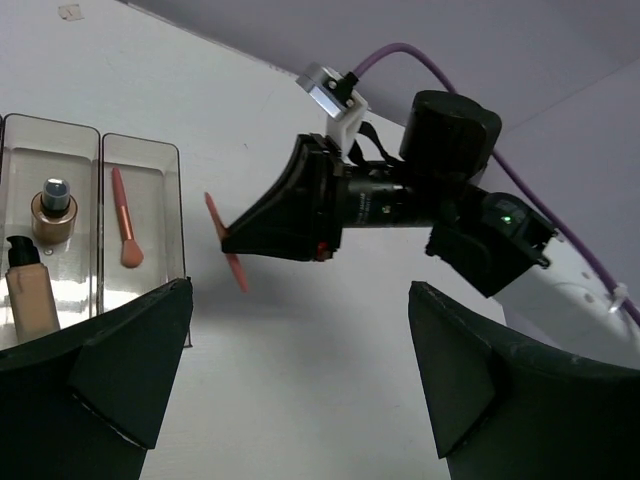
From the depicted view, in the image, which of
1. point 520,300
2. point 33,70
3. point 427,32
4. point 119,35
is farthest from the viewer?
point 427,32

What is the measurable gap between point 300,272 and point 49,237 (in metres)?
0.30

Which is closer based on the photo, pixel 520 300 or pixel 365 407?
pixel 520 300

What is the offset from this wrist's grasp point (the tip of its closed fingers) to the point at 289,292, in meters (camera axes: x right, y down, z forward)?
(-0.026, 0.049, 0.387)

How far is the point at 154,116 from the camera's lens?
50.4 centimetres

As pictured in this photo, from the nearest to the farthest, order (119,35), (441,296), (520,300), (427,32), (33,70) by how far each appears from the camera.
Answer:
(441,296)
(520,300)
(33,70)
(119,35)
(427,32)

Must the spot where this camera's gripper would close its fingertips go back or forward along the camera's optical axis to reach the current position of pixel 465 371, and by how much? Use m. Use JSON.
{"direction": "back", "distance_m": 0.057}

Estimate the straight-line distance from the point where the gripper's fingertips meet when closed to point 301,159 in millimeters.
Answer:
190

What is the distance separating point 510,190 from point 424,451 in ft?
1.99

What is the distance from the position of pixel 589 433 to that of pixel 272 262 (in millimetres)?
491

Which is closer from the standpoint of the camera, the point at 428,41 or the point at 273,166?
the point at 273,166

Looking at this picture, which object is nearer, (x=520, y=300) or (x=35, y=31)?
(x=520, y=300)

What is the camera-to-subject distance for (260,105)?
2.011ft

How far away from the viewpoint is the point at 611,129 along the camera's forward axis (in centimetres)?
74.7

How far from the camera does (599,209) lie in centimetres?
74.7

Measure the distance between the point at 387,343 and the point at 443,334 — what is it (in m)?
0.52

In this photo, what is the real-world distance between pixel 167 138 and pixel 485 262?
406 millimetres

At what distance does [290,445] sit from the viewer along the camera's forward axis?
1.535ft

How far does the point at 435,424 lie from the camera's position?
116 mm

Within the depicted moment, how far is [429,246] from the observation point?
337 millimetres

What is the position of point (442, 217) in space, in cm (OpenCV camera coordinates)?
(10.8, -2.2, 32.4)

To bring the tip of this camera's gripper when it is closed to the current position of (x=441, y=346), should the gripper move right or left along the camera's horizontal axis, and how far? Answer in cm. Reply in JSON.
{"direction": "right", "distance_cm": 4.2}

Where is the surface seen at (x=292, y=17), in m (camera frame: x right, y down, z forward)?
(-0.030, -0.347, 0.596)

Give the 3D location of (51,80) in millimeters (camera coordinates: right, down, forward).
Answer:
(-298, -186, 443)

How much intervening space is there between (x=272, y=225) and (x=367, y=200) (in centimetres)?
8.4

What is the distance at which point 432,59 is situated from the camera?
696 mm

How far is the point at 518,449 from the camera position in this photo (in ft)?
0.23
